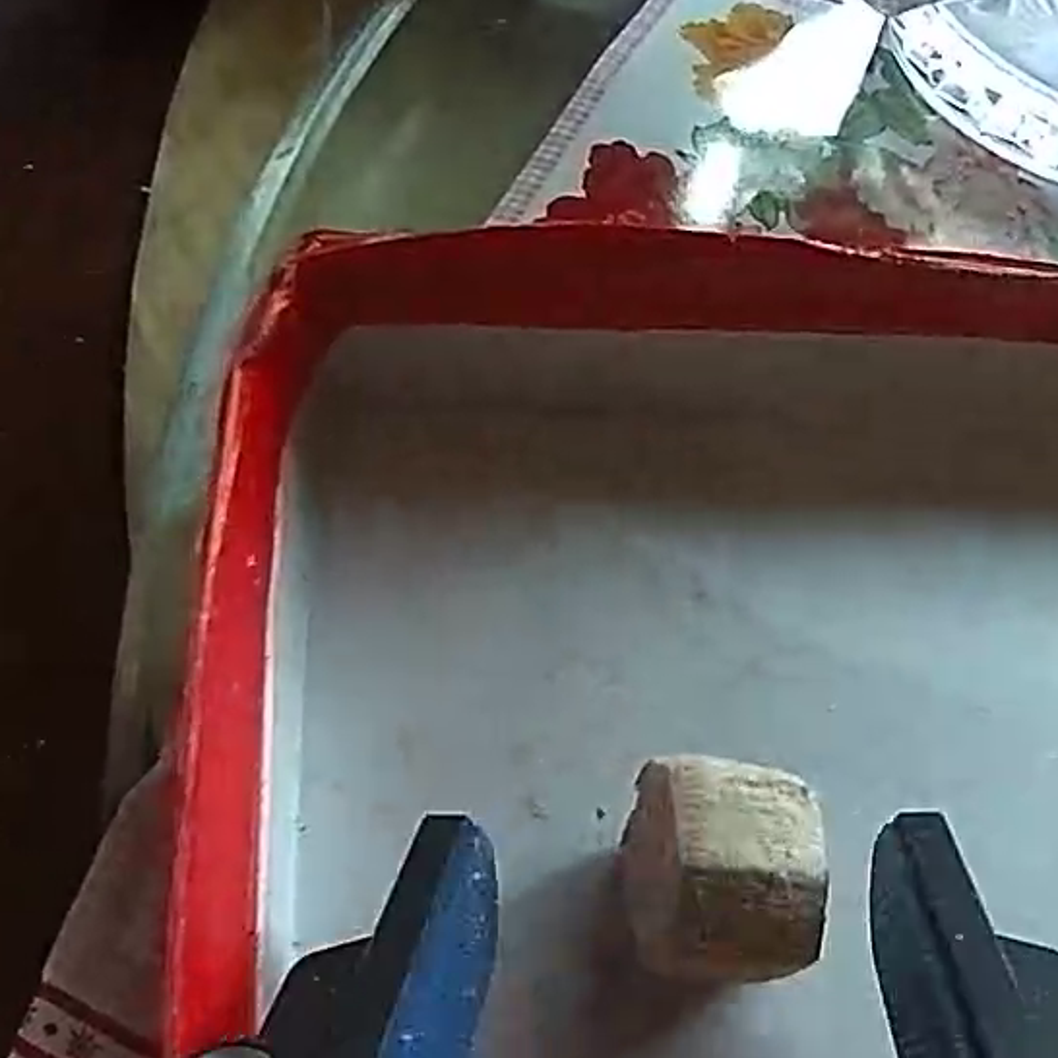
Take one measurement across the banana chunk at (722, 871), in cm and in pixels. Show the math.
True size ≈ 2.4 cm
Opposite edges: (722, 760), (722, 981)
Apparent size = 981 - 760 = 221 px
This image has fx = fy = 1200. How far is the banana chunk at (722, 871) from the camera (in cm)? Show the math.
Depth = focal length × true size / apparent size = 1200 × 2.4 / 221 = 13.0 cm
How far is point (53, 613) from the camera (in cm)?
17.1
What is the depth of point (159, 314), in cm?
20.5
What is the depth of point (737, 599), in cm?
15.8
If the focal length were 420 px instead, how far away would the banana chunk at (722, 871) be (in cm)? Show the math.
Depth = focal length × true size / apparent size = 420 × 2.4 / 221 = 4.6 cm
